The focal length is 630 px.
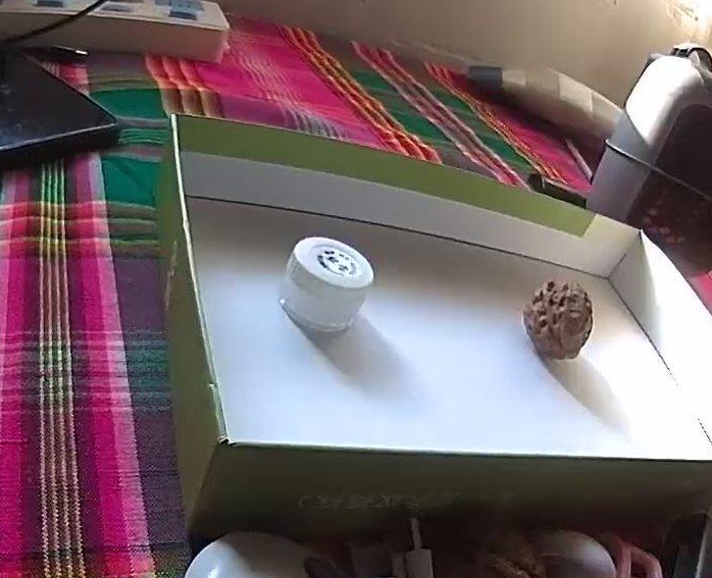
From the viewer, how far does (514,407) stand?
210 millimetres

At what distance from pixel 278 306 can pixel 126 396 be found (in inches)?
2.49

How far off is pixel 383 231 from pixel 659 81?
8.21 inches

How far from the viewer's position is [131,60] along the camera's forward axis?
341 millimetres

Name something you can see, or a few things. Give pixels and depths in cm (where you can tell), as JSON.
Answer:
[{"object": "shallow box", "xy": [203, 316]}, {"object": "walnut", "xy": [558, 319], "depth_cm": 23.2}, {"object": "small white jar", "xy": [325, 284], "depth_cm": 19.0}]

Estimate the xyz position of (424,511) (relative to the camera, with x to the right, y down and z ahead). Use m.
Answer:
(0.018, 0.053, 0.145)

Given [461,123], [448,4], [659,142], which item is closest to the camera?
[659,142]

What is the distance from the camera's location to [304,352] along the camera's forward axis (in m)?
0.190

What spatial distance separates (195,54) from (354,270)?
0.796ft

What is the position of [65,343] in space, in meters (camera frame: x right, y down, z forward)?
(-0.079, 0.013, 0.160)

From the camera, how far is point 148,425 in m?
0.149

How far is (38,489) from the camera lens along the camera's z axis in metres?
0.123

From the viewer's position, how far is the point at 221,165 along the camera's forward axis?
23.0cm

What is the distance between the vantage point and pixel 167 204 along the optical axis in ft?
0.625

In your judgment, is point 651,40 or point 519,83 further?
point 651,40

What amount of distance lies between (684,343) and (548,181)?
162 millimetres

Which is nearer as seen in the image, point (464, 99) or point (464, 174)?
point (464, 174)

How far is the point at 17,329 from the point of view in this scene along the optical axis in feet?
0.517
